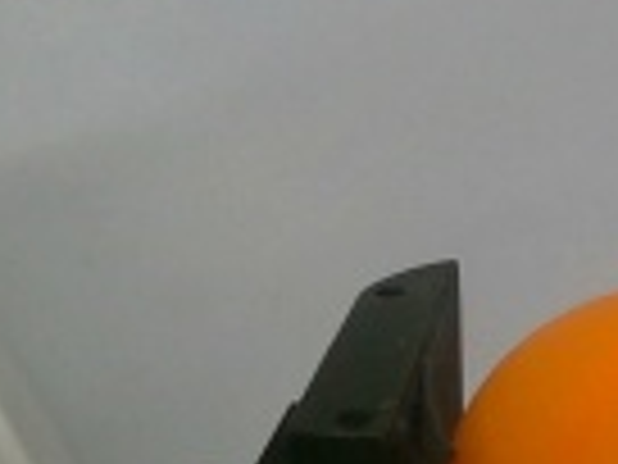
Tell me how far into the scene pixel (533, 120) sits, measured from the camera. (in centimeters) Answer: Around 26 cm.
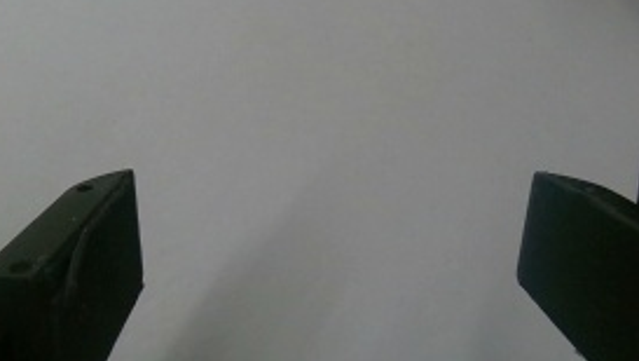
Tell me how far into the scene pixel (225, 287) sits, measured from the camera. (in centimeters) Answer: Around 15 cm.
